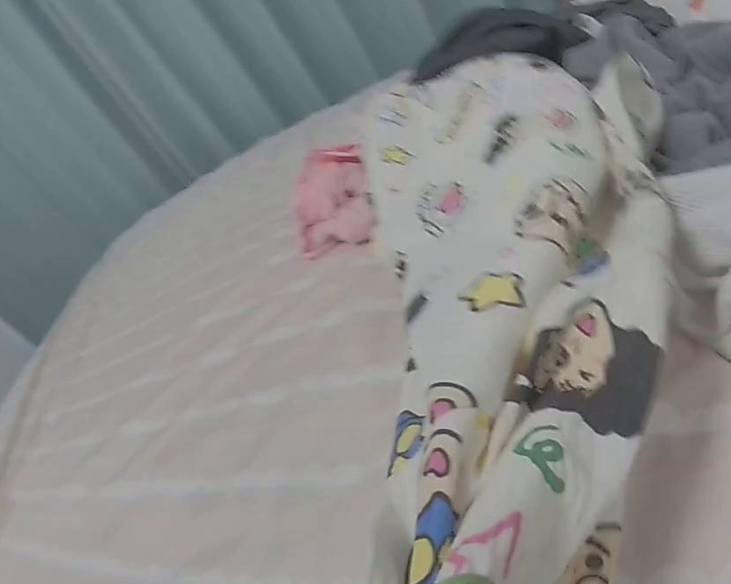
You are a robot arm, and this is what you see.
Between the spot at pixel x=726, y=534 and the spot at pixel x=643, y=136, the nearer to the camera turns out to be the spot at pixel x=726, y=534.
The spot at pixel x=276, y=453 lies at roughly 31.3 cm from the camera.
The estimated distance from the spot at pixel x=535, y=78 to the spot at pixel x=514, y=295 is 20.7 cm.
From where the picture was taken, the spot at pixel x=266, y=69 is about 145.3 cm away.
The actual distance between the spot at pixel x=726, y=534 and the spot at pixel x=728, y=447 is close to 4.2 cm.
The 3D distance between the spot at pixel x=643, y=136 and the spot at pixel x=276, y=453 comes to 31.3 cm.
